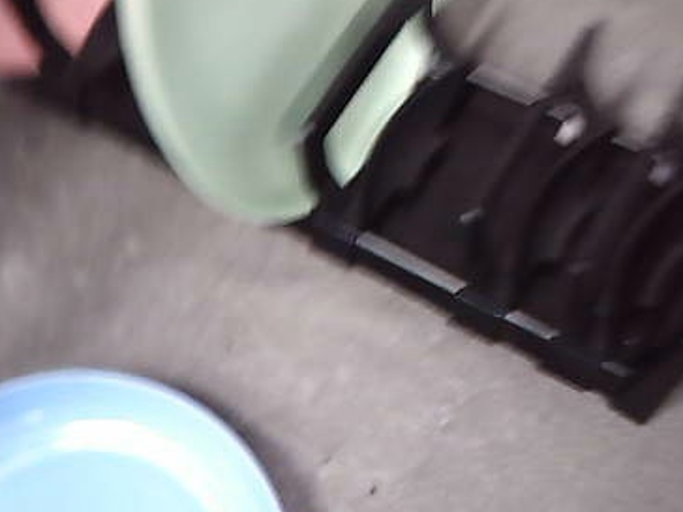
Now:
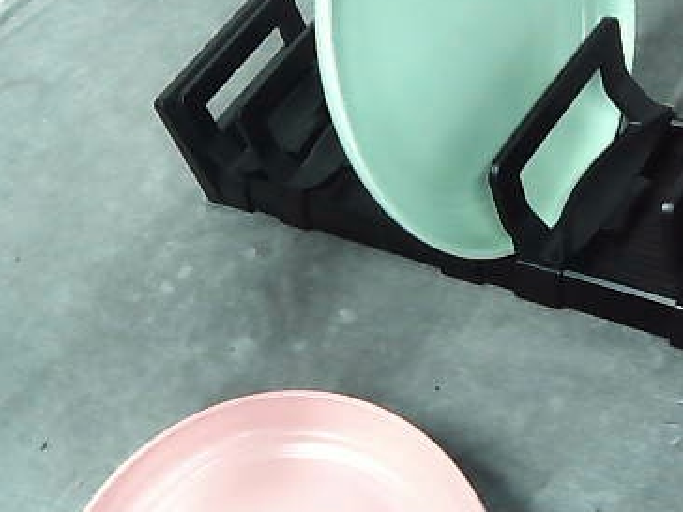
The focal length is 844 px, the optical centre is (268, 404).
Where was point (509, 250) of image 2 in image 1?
[304, 209]
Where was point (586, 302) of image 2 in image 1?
[376, 269]
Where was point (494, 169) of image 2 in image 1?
[300, 131]
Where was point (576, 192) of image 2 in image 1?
[376, 147]
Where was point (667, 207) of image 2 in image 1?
[467, 216]
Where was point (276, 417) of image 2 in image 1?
[61, 382]
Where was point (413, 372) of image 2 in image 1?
[205, 325]
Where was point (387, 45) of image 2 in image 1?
out of view
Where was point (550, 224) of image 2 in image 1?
[348, 179]
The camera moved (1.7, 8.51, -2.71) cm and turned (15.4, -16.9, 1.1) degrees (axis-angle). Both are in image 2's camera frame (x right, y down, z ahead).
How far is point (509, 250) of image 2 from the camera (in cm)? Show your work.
Same point in image 1: (304, 209)
Lens distortion: small
Corrected for the turn = (304, 209) rotated by (-15.4, 16.9, -1.1) degrees = (560, 433)
Parallax in y = 433 − 250 = 183 px
Pixels from centre = 433 − 404 = 29 px
Depth = (focal length × move down − pixels from centre × move ahead) ÷ parallax = (844 × 8.51 − 29 × (-2.71)) ÷ 183 = (7182.44 − (-78.59)) ÷ 183 = 7261.03 ÷ 183 = 39.7 cm
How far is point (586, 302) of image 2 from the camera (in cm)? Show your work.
Same point in image 1: (376, 269)
Lens distortion: small
Corrected for the turn = (376, 269) rotated by (-15.4, 16.9, -1.1) degrees = (646, 493)
Parallax in y = 493 − 302 = 191 px
Pixels from centre = 493 − 404 = 89 px
Depth = (focal length × move down − pixels from centre × move ahead) ÷ parallax = (844 × 8.51 − 89 × (-2.71)) ÷ 191 = (7182.44 − (-241.19)) ÷ 191 = 7423.63 ÷ 191 = 38.9 cm
